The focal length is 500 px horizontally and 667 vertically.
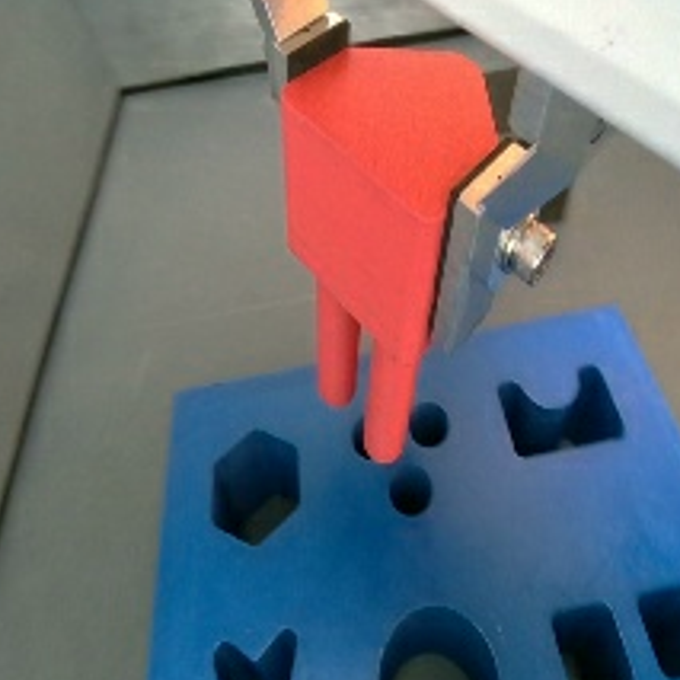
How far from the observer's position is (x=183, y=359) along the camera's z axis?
33.1cm

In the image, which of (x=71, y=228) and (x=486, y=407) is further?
(x=71, y=228)

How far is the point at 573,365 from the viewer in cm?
23.8

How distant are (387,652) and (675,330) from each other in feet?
0.79

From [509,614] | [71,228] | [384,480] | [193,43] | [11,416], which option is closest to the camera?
[509,614]

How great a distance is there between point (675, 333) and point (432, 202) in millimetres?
260

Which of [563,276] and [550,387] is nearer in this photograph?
[550,387]

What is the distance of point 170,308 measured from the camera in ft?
1.17

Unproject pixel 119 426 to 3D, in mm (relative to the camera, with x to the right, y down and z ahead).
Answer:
(-136, 40, 309)

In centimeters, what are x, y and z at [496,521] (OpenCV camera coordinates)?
(6.4, 5.6, 20.4)

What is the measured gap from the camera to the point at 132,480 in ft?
0.95

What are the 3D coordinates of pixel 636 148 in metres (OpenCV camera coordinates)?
(0.238, -0.115, 0.394)

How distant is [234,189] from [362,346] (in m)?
0.17

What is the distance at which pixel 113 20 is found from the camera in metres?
0.50

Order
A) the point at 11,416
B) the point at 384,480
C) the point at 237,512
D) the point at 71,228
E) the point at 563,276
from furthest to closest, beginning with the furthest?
the point at 71,228 → the point at 563,276 → the point at 11,416 → the point at 237,512 → the point at 384,480

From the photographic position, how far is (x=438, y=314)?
13.7cm

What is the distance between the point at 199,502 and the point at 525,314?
8.60 inches

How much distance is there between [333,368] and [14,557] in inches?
8.32

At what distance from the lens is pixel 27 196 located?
374mm

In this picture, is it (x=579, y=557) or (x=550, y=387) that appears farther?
(x=550, y=387)

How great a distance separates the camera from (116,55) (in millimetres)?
505

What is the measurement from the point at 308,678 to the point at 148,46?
485 mm

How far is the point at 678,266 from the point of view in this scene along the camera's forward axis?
1.079ft
